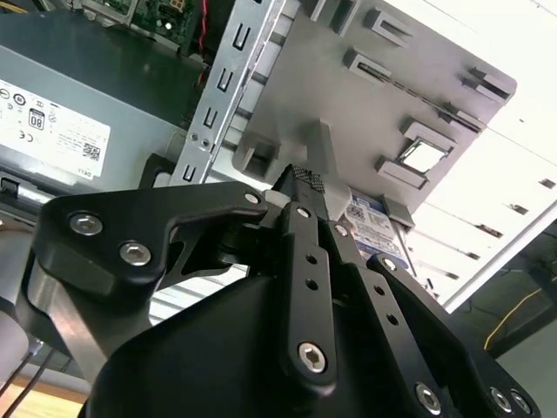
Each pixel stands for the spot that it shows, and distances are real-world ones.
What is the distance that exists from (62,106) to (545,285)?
5.668ft

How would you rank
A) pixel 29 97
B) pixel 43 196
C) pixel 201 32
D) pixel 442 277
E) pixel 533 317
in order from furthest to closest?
1. pixel 533 317
2. pixel 442 277
3. pixel 43 196
4. pixel 29 97
5. pixel 201 32

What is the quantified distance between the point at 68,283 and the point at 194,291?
0.45m

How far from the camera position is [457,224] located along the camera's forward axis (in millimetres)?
422

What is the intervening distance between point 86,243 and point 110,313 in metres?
0.01

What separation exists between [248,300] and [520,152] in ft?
1.33

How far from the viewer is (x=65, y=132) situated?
0.21 metres

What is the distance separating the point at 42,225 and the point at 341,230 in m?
0.09

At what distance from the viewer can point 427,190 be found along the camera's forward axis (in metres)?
0.39

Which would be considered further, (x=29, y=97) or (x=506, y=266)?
(x=506, y=266)

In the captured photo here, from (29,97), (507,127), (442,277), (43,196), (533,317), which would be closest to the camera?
(29,97)

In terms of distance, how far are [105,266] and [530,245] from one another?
1711mm

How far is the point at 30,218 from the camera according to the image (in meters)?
0.23

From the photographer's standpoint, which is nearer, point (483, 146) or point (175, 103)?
point (175, 103)

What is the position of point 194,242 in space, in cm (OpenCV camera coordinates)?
(-2.4, 1.0, 9.9)

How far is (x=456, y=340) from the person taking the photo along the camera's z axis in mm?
92

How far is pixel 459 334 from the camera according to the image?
0.09 metres

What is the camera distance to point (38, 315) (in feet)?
0.26

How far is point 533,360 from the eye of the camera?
1.62 metres

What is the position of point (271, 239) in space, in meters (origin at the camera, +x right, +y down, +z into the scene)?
(-0.002, 0.010, 0.112)

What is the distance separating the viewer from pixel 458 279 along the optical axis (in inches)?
18.48

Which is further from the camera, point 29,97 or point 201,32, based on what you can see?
point 29,97

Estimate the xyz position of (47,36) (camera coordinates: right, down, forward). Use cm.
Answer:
(-14.7, -10.9, 21.8)
